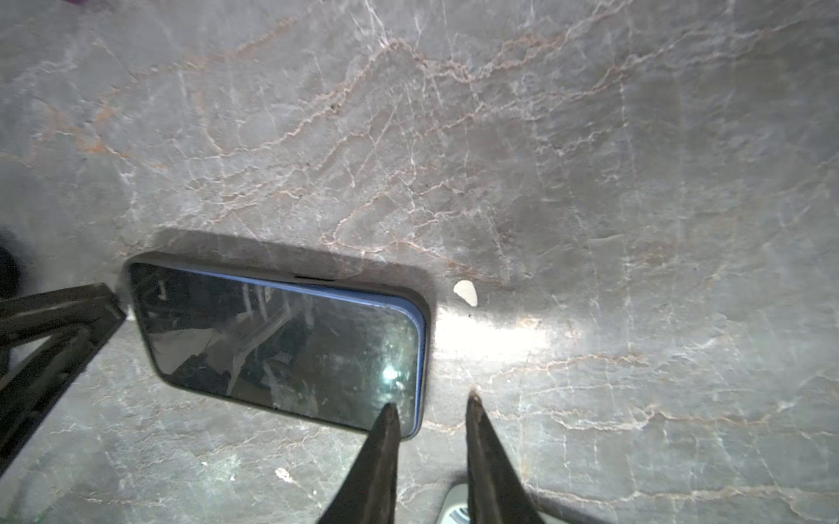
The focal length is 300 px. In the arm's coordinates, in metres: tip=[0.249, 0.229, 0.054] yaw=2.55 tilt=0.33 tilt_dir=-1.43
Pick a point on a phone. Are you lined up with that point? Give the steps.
Phone: pixel (310, 348)
Going straight down, the gripper lands at: (448, 345)
Offset right in the picture ≈ -0.064 m
Offset up in the picture ≈ -0.002 m
Picture right, in the arm's axes = (cos(yaw), sin(yaw)) = (cos(2.55), sin(2.55)) = (-0.830, 0.558)
Picture up, in the arm's axes = (-sin(yaw), cos(yaw)) = (-0.558, -0.830)
Move = offset right * picture right + offset up * picture up = -0.064 * (-0.830, 0.558) + (-0.002) * (-0.558, -0.830) = (0.054, -0.034) m
Target = tip + move = (0.249, 0.229) + (0.054, -0.034) = (0.303, 0.195) m
Length of the move = sqrt(0.054^2 + (-0.034)^2) = 0.064 m
Lined up (within 0.02 m)? 0.064 >= 0.02, so no
